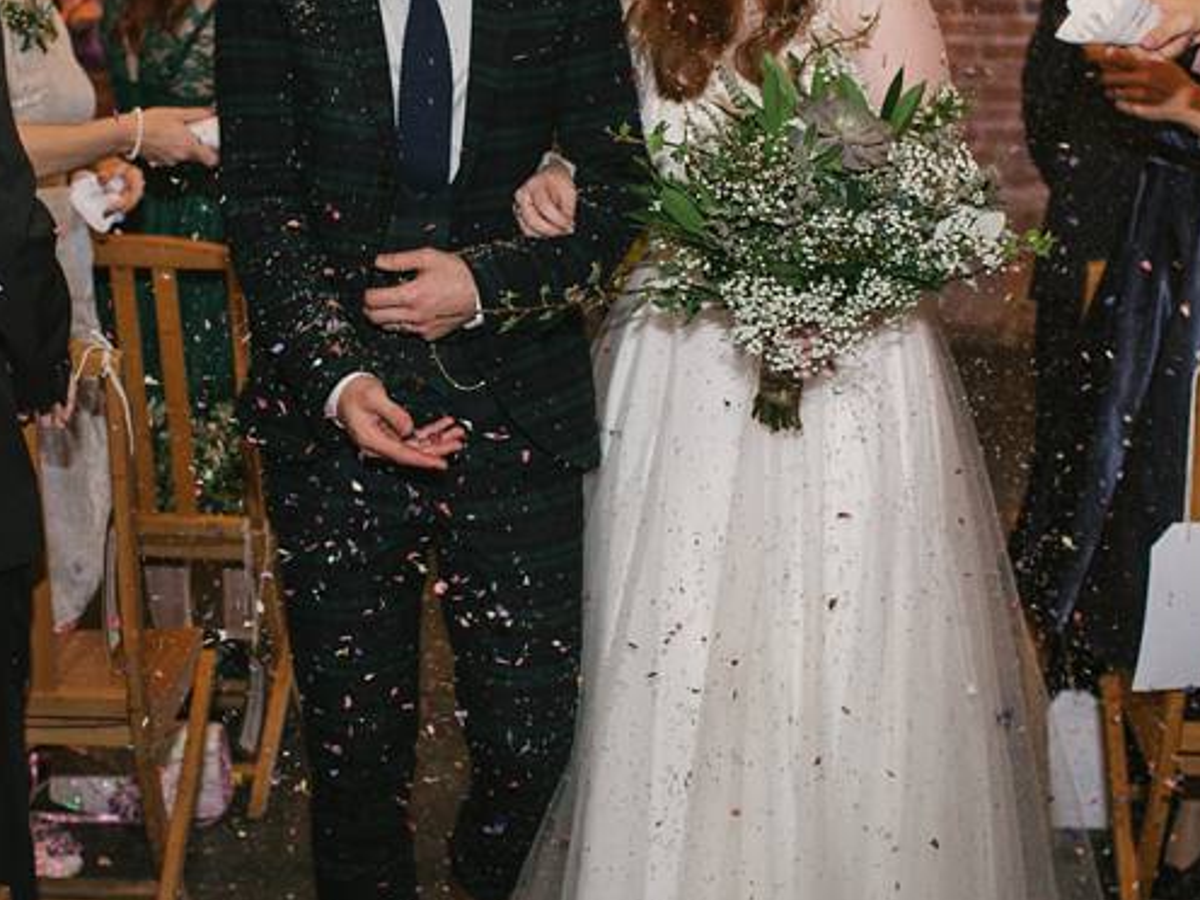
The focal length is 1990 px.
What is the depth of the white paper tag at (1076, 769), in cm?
370.1
